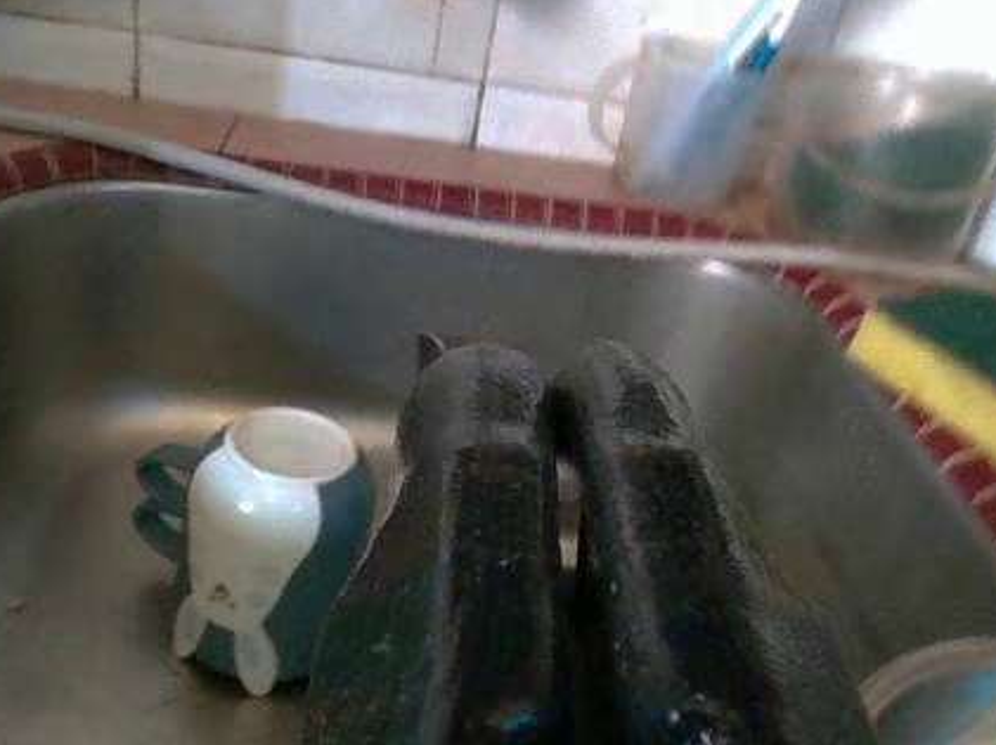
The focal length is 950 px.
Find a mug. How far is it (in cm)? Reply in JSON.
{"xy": [259, 514], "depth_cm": 37.2}
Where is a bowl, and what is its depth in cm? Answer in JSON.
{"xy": [968, 715], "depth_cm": 20.9}
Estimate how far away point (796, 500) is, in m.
0.451
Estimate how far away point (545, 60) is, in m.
0.528
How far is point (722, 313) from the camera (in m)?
0.488
